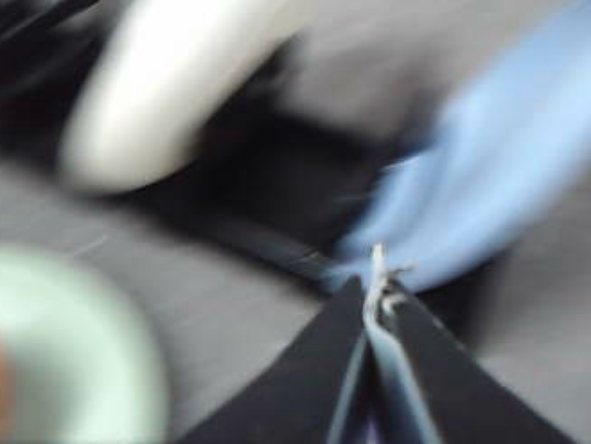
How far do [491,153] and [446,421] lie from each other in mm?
333

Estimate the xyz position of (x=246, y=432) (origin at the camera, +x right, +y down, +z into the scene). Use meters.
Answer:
(-0.005, 0.021, 0.085)

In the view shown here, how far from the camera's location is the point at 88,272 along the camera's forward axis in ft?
1.438

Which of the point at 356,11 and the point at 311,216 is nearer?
the point at 311,216

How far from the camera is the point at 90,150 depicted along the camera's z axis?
365mm

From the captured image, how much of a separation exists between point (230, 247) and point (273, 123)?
99mm

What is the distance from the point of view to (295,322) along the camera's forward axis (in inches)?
16.57

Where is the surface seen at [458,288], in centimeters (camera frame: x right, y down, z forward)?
(7.5, 3.1, 37.3)

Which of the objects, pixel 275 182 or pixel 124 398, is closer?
pixel 124 398

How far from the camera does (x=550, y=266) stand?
450 millimetres

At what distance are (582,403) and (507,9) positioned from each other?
0.350 metres

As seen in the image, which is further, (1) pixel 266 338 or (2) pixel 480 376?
(1) pixel 266 338

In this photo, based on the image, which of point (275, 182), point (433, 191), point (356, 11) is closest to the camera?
point (433, 191)

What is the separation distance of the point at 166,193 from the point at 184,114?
69 millimetres

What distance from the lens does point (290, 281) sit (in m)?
0.432

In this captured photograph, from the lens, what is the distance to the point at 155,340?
41.2cm

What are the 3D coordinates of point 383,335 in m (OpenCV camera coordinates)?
(0.012, 0.015, 0.109)

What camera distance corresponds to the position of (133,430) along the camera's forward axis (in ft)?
1.215

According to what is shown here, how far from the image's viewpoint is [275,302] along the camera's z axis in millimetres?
428

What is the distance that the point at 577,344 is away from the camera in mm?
415

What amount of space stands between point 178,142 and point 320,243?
3.64 inches

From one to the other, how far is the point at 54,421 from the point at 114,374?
3.0 centimetres

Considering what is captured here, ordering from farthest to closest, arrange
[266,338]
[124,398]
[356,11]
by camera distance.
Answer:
[356,11] → [266,338] → [124,398]
